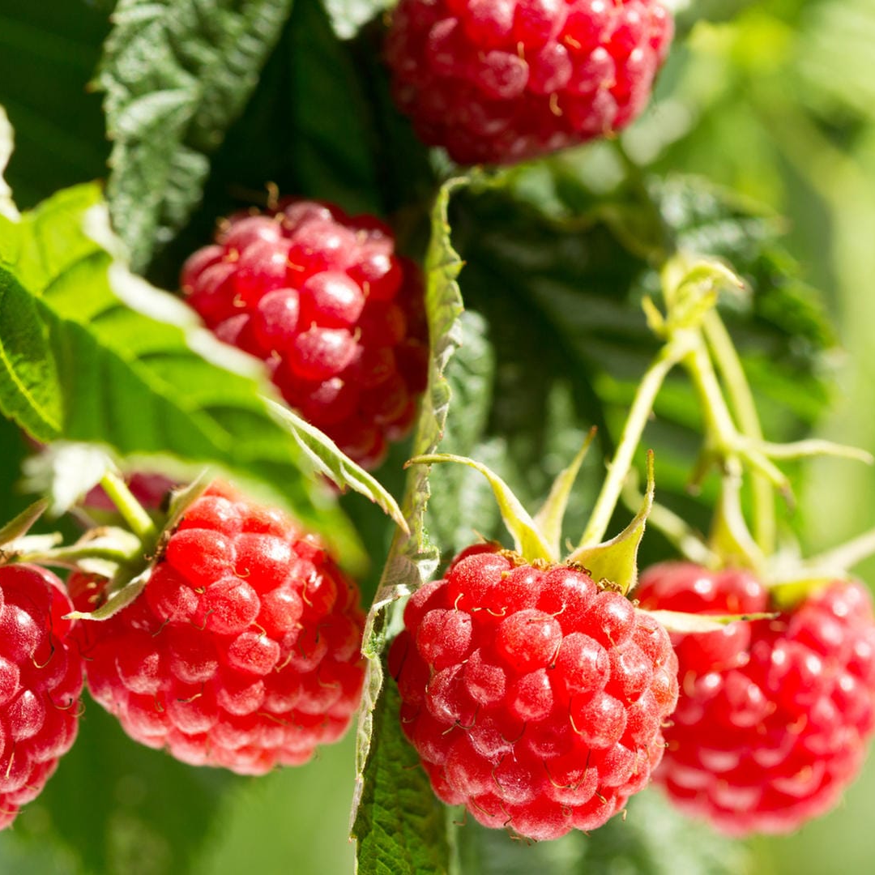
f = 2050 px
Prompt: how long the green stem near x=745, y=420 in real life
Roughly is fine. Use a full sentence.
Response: At its longest, the green stem near x=745, y=420 measures roughly 0.02 m.

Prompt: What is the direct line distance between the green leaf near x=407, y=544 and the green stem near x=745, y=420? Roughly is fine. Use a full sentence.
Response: The green leaf near x=407, y=544 and the green stem near x=745, y=420 are 0.04 m apart.

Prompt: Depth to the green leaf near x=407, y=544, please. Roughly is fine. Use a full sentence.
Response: The camera's distance to the green leaf near x=407, y=544 comes out to 0.13 m.

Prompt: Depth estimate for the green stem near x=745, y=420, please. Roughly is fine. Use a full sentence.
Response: The green stem near x=745, y=420 appears at a camera distance of 0.16 m.

